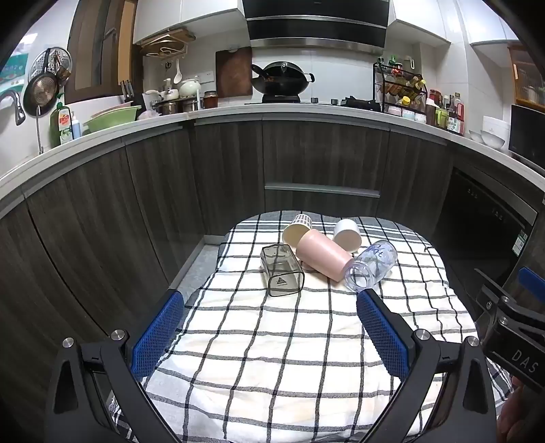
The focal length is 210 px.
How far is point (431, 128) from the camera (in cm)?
68.1
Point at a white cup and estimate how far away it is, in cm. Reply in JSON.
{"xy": [347, 235], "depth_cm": 45.7}
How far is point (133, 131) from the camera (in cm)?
54.3
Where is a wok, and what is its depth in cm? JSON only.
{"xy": [283, 80], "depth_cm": 86.9}
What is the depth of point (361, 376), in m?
0.231
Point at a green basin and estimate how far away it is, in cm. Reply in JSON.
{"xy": [112, 118], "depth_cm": 67.1}
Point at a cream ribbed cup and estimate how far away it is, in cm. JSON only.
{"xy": [296, 228], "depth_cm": 46.7}
